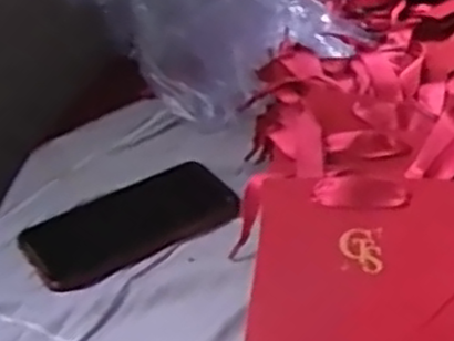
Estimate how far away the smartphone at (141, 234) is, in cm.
64.5
